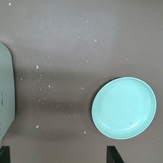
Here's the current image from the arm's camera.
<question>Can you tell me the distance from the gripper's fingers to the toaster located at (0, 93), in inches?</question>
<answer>9.2 inches</answer>
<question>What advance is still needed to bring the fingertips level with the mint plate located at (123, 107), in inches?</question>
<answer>13.6 inches</answer>
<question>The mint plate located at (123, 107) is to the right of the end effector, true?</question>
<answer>yes</answer>
